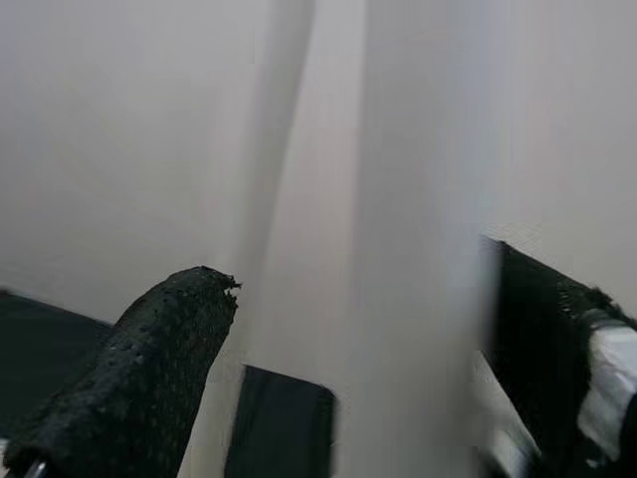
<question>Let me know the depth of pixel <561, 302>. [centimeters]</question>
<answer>6.8 cm</answer>
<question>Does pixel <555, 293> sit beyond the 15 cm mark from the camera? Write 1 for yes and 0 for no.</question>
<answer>0</answer>
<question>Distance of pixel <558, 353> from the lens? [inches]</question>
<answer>2.6 in</answer>
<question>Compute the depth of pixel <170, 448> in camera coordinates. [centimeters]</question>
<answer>6.7 cm</answer>
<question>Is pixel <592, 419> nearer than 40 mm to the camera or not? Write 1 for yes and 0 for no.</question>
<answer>0</answer>
